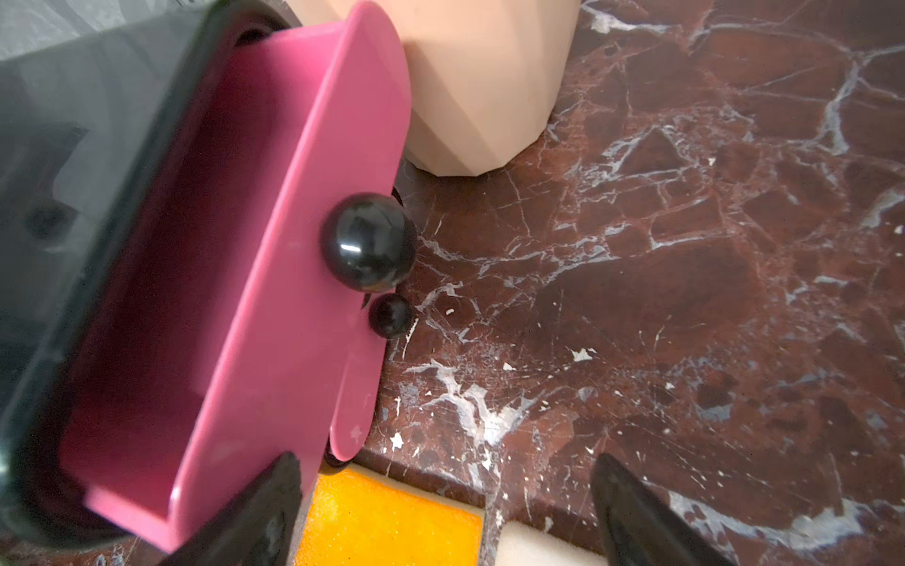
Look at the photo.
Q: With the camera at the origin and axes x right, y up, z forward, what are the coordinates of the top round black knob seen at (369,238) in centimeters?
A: (-2.3, 1.3, 9.8)
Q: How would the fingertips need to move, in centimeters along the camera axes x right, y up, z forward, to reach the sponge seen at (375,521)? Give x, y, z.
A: (-4.3, -8.8, 10.6)
